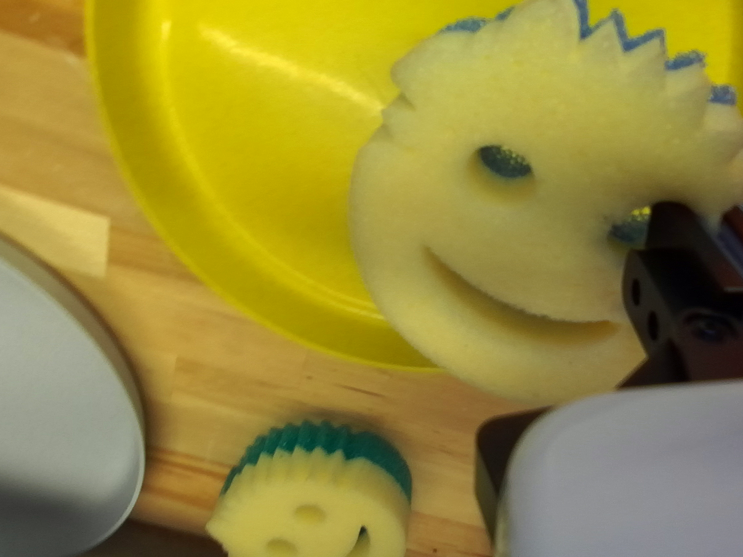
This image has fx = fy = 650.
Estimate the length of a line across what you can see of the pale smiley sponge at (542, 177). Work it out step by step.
Actual size ~ 9.7 cm
Edge pixels: (422, 352), (641, 34)
Apparent size = sqrt((641 - 422)**2 + (352 - 34)**2) = 386 px
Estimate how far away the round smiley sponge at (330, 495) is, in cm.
33.7
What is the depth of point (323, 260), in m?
0.30
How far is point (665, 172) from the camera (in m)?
0.14
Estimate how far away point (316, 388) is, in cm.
34.3
